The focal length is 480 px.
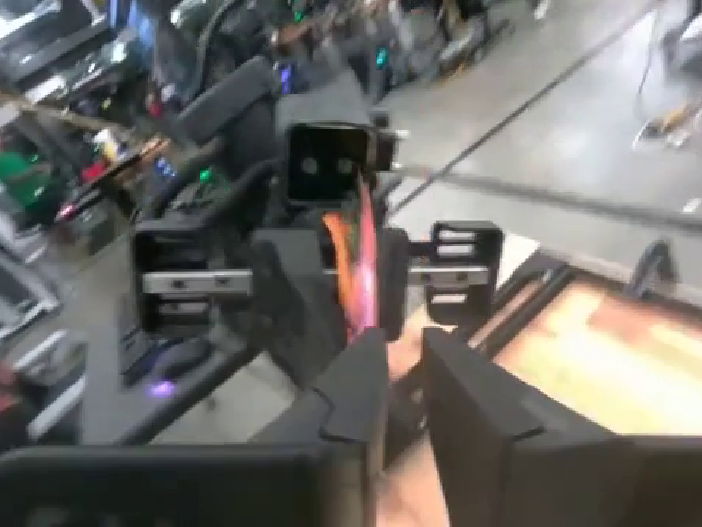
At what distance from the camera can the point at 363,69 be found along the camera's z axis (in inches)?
205.61

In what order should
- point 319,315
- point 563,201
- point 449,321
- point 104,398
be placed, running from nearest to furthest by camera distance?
point 319,315 < point 449,321 < point 104,398 < point 563,201

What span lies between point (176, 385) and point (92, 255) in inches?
144.33

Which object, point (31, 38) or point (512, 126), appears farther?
point (31, 38)

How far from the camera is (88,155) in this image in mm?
3834

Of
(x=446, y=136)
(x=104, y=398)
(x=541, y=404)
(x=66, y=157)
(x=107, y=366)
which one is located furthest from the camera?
(x=66, y=157)

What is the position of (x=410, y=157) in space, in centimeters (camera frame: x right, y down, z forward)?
(44.8, -79.8, 357.0)

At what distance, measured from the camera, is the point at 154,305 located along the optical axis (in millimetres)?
229

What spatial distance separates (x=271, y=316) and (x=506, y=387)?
156 mm

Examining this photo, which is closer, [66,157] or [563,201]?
[563,201]

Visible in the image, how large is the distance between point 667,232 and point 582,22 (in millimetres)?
3016

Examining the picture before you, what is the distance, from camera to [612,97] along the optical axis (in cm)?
281.7

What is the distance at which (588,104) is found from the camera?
2.88m

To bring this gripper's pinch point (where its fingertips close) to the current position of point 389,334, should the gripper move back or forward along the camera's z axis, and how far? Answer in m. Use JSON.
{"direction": "forward", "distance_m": 0.122}

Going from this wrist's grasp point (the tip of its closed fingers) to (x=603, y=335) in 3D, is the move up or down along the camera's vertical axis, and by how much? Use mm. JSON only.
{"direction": "down", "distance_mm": 73}

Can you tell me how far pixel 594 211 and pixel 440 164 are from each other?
4.272ft

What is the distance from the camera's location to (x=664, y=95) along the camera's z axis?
255.7 centimetres

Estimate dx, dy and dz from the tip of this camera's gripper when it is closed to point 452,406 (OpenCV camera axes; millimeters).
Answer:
(5, 6, -27)

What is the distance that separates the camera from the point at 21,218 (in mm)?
3876

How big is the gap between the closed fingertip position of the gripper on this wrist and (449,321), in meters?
0.16

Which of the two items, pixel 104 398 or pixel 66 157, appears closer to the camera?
pixel 104 398

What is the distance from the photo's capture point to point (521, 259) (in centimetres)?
75.4

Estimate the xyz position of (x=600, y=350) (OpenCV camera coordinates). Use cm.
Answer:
(31.3, 10.9, 58.4)

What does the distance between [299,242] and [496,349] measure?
0.52 metres

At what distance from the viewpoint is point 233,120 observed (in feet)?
0.91

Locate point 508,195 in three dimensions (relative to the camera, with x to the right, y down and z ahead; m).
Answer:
(0.855, -0.369, 2.557)

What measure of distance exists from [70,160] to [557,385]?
4.19m
